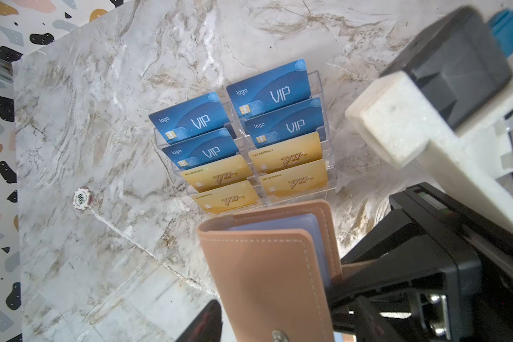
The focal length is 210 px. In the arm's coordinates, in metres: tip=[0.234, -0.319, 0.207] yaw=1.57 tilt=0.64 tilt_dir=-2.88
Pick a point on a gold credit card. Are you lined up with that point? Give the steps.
Gold credit card: at (300, 150)
Where the gripper would land if it went straight down: (311, 255)
Gap right in the image ≈ -0.007 m
Gap up in the image ≈ 0.122 m
Image right, in the arm's axes = (cos(yaw), sin(yaw)) = (cos(1.57), sin(1.57)) = (0.001, 1.000)
Image up, in the arm's axes = (-sin(yaw), cos(yaw)) = (-1.000, 0.001)
Move = gap right · image right + gap up · image up = -0.007 · (0.001, 1.000) + 0.122 · (-1.000, 0.001) = (-0.122, -0.007) m
Goal = tip + move = (0.234, -0.319) + (-0.122, -0.007) = (0.112, -0.326) m
Distance to move = √((-0.122)² + (-0.007)²) = 0.122 m
Lined up (within 0.02 m)? 0.122 ≥ 0.02, so no
